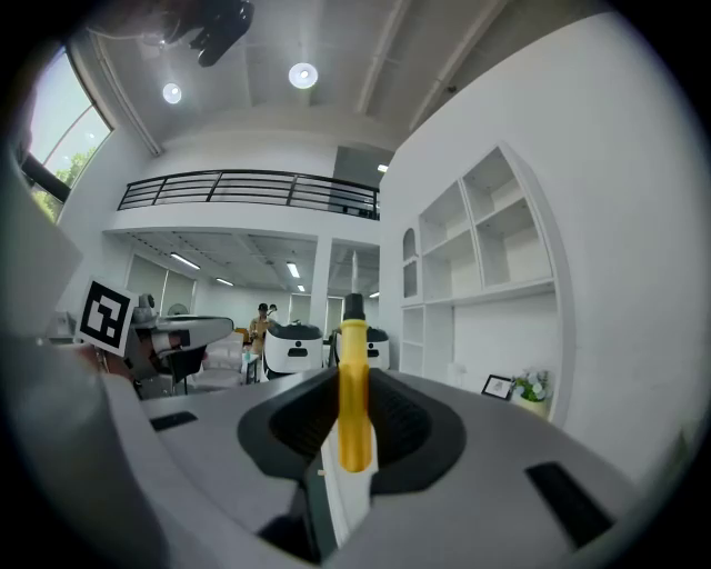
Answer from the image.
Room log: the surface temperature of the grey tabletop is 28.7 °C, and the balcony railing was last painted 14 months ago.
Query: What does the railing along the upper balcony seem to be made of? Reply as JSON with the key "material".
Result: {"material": "metal"}
Query: Point [422, 319] and point [408, 180]: how much farther off is the second one? Use a full sentence.
Result: The additional distance from the camera to point [408, 180], beyond point [422, 319], is 0.60m.
Query: Please tell me the depth of point [381, 293] as seen from the camera. Use a full sentence.
Result: Looking through the camera, point [381, 293] is about 2.39m away.
Query: Report the point-to-point distance between point [381, 293] and point [290, 293]. Use a full sentence.
Result: The distance from point [381, 293] to point [290, 293] is 5.02m.
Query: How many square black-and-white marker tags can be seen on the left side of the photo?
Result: There is one black-and-white marker tag.
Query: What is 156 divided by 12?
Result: It is 13
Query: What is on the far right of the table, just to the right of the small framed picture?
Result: A potted plant with pale flowers
Query: Is point [306, 150] at a shallower depth than the yellow handle located at [352, 401]?
Result: No.
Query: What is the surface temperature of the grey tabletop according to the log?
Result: The grey tabletop's surface temperature is 28.7 °C.
